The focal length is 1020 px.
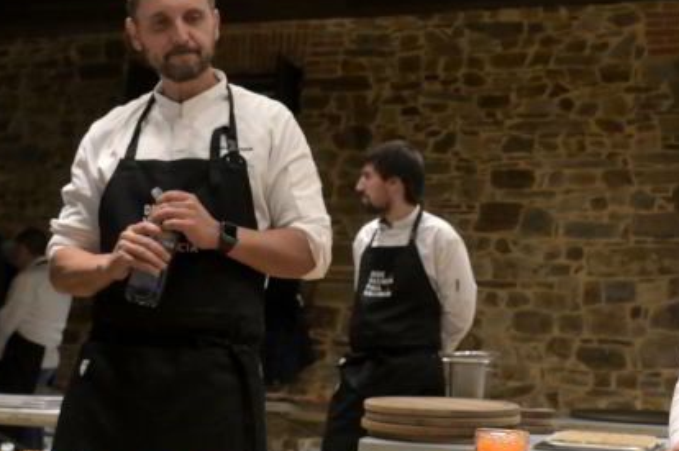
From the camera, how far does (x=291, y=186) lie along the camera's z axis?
228 centimetres

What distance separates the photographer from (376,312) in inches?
171

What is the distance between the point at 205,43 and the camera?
2304 millimetres

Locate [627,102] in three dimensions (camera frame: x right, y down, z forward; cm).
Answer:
(174, -74, 601)

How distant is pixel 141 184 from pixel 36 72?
231 inches

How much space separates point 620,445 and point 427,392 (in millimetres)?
1637

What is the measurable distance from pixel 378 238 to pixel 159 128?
2.24 m

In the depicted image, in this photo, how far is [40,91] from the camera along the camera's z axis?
25.3ft

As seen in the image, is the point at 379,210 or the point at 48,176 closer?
the point at 379,210

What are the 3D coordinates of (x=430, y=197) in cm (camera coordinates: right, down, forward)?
(58, -18, 645)

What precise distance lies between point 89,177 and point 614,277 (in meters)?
4.18

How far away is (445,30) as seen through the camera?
657 cm

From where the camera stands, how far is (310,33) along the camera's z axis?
22.7 feet

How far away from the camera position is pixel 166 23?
7.45 feet

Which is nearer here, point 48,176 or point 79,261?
point 79,261

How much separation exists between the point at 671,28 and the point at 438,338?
2769mm

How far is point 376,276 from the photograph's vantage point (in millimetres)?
4402

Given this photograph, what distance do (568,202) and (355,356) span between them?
2.27 m

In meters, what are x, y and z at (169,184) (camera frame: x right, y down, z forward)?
(-0.35, -0.09, 2.22)

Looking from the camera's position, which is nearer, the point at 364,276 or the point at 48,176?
the point at 364,276

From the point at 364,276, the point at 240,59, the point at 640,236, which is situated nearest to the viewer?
the point at 364,276

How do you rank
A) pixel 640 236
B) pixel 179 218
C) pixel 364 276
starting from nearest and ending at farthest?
1. pixel 179 218
2. pixel 364 276
3. pixel 640 236

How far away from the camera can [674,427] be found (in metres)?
1.36
